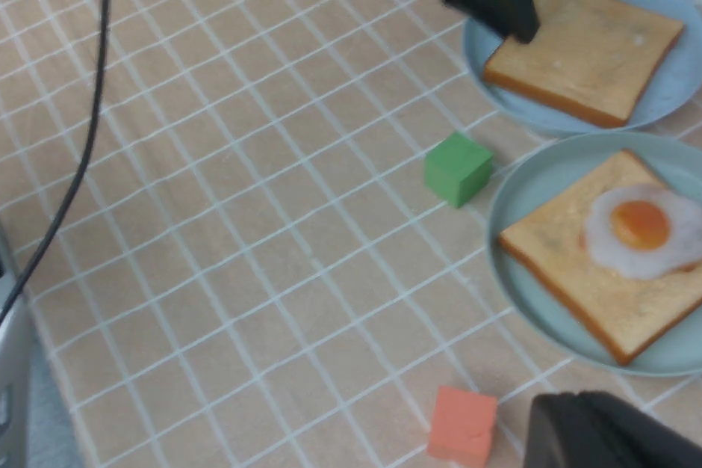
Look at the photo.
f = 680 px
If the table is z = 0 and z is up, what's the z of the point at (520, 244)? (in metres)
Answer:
0.019
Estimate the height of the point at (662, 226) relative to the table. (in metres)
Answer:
0.026
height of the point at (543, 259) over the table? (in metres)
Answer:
0.019
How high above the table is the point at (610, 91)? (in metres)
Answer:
0.019
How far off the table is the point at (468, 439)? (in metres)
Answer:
0.034
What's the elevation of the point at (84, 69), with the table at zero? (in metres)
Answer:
0.000
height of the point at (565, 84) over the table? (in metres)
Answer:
0.019
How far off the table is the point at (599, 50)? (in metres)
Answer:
0.030
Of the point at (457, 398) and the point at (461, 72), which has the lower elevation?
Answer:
point at (461, 72)
